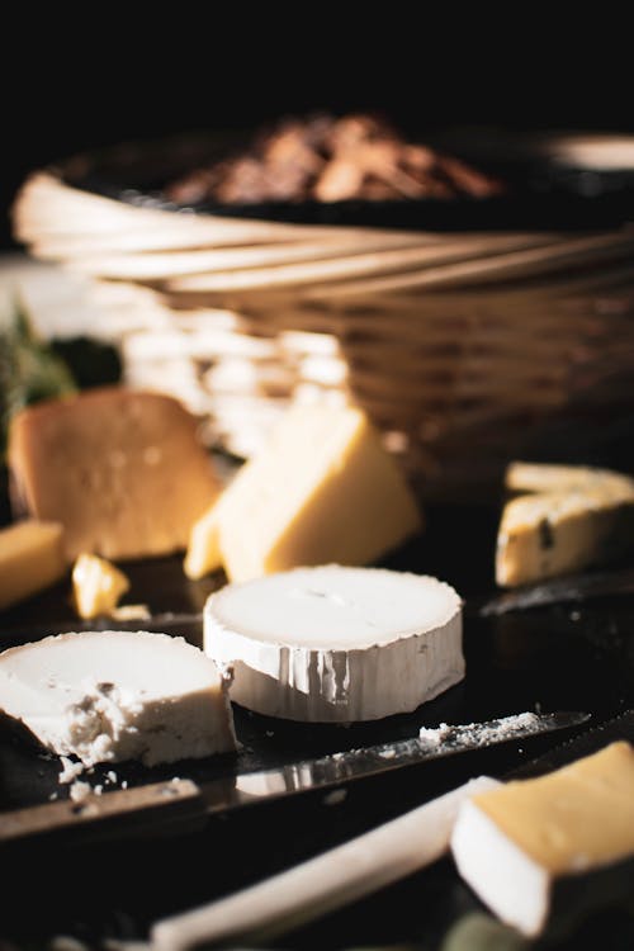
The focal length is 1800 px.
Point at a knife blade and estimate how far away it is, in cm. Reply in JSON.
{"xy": [379, 757], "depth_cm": 51.3}
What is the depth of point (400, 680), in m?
0.55
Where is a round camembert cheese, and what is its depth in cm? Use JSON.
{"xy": [336, 640], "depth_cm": 54.9}
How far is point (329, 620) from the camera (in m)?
0.56
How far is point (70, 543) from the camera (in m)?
0.70
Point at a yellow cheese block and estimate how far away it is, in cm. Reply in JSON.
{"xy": [308, 501], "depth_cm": 65.8}
